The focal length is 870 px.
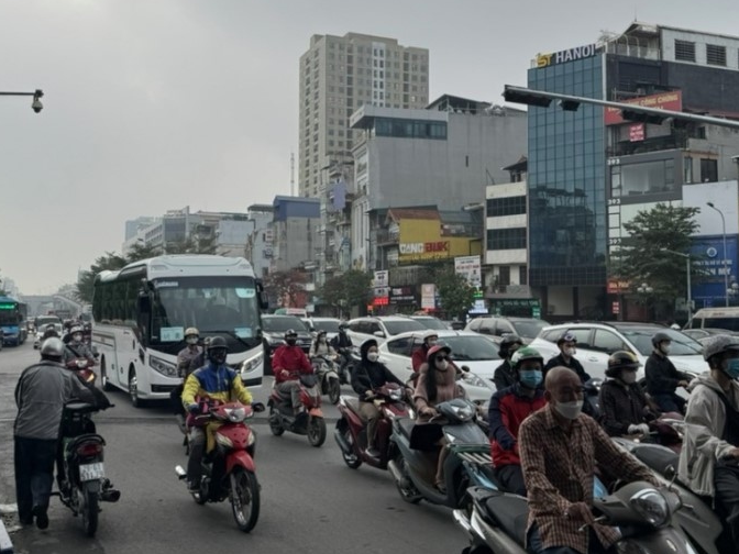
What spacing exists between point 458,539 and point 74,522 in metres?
3.45

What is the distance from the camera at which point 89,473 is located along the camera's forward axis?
7.25m

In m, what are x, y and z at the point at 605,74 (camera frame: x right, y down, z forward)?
(18.90, -16.28, 70.04)

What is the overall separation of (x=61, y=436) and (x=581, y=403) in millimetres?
5282

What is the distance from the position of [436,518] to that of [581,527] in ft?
14.5

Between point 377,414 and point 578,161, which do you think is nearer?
point 377,414

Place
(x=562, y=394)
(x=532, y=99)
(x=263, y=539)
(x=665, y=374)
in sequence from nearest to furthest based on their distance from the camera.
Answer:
(x=562, y=394) → (x=263, y=539) → (x=665, y=374) → (x=532, y=99)

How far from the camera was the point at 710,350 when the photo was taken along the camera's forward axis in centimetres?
574

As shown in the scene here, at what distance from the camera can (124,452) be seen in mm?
11957

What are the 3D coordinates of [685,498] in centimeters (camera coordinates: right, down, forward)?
(200, 140, 566)

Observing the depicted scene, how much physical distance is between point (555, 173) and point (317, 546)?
64882mm

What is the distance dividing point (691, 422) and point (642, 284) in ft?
168

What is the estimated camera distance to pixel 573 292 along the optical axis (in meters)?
70.3

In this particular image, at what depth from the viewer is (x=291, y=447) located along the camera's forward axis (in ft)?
40.5

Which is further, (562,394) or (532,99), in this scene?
(532,99)

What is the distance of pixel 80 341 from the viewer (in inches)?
920

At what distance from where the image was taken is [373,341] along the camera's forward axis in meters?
12.1

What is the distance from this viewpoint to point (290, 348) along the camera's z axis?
13.3 metres

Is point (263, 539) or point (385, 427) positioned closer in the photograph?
point (263, 539)

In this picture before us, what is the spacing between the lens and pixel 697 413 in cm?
570

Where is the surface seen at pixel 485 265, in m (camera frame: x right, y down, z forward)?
(9.77, -1.00, 74.03)

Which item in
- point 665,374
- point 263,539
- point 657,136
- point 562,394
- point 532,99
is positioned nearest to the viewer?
point 562,394

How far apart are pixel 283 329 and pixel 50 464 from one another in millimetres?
20952
